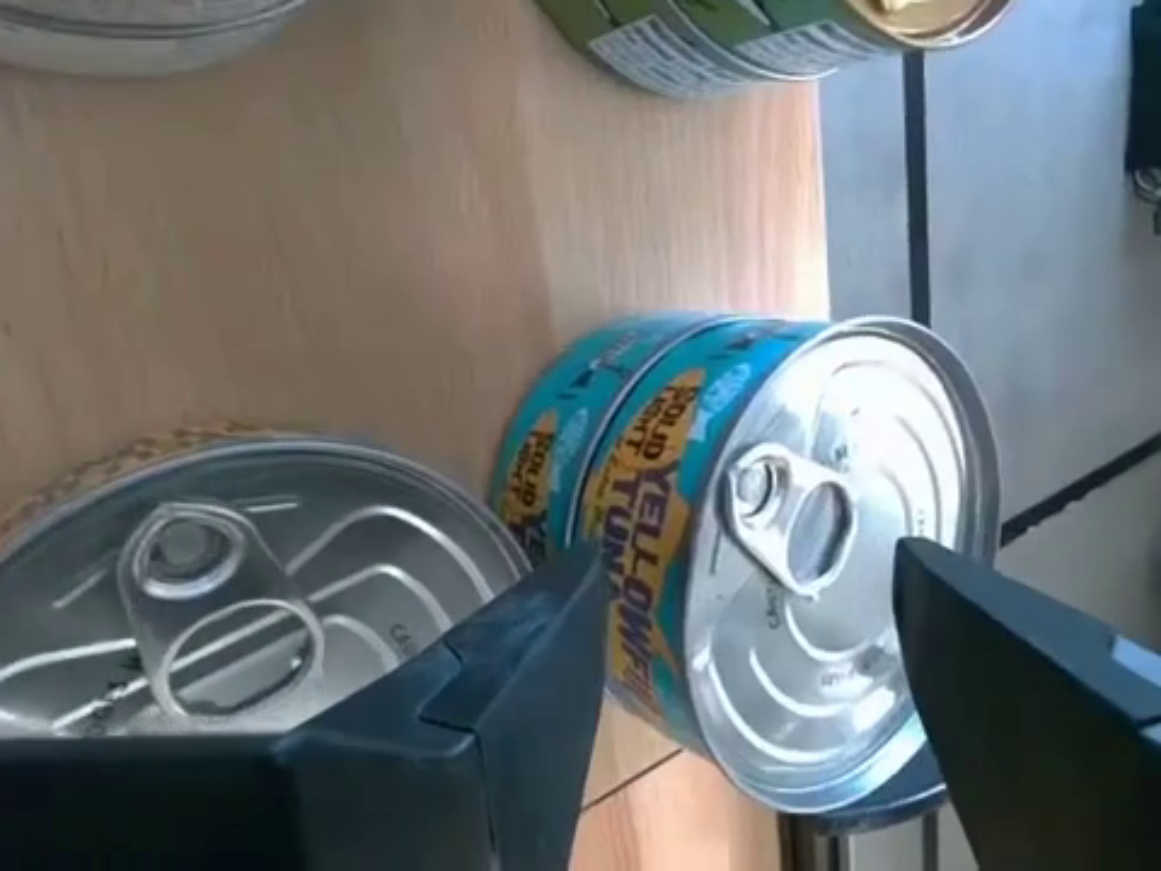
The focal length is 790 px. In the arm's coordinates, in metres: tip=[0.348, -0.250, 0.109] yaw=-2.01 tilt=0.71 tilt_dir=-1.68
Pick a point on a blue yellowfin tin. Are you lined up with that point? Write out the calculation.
Blue yellowfin tin: pixel (734, 581)
Going straight down, the gripper lands at: (720, 552)
Gap right in the picture ≈ 0.003 m
Gap up in the picture ≈ -0.005 m
Picture right, in the arm's axes = (cos(yaw), sin(yaw)) = (cos(-2.01), sin(-2.01)) = (-0.425, -0.905)
Picture up, in the arm's axes = (-sin(yaw), cos(yaw)) = (0.905, -0.425)
Move = gap right × picture right + gap up × picture up = 0.003 × (-0.425, -0.905) + (-0.005) × (0.905, -0.425) = (-0.006, -0.001) m
Goal = tip + move = (0.348, -0.250) + (-0.006, -0.001) = (0.342, -0.251) m
Distance to move = √((-0.006)² + (-0.001)²) = 0.006 m
Lined up (within 0.02 m)? 0.006 < 0.02, so yes
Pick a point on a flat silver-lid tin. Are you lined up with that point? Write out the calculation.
Flat silver-lid tin: pixel (201, 608)
Going straight down, the gripper lands at: (720, 552)
Gap right in the picture ≈ -0.063 m
Gap up in the picture ≈ -0.003 m
Picture right, in the arm's axes = (cos(yaw), sin(yaw)) = (cos(-2.01), sin(-2.01)) = (-0.425, -0.905)
Picture up, in the arm's axes = (-sin(yaw), cos(yaw)) = (0.905, -0.425)
Move = gap right × picture right + gap up × picture up = -0.063 × (-0.425, -0.905) + (-0.003) × (0.905, -0.425) = (0.024, 0.058) m
Goal = tip + move = (0.348, -0.250) + (0.024, 0.058) = (0.372, -0.192) m
Distance to move = √(0.024² + 0.058²) = 0.063 m
Lined up (within 0.02 m)? 0.063 ≥ 0.02, so no
